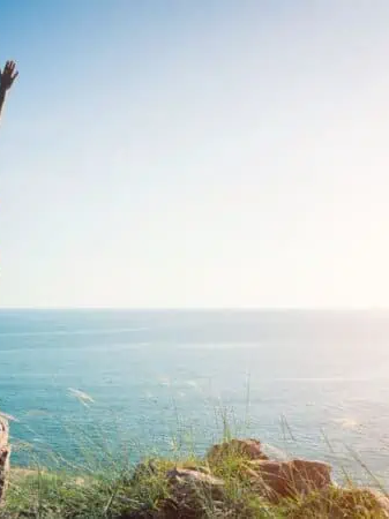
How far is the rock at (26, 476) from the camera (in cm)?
522.3
